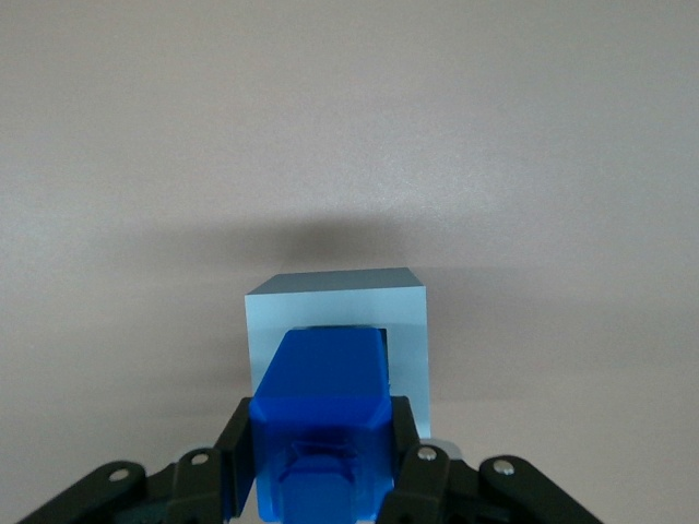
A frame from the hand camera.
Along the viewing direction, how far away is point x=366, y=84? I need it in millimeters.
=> 273
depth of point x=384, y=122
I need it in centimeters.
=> 27.5
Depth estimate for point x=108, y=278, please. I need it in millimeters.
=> 289
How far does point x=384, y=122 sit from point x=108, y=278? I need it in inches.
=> 8.5
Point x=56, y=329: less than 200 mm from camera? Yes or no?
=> No
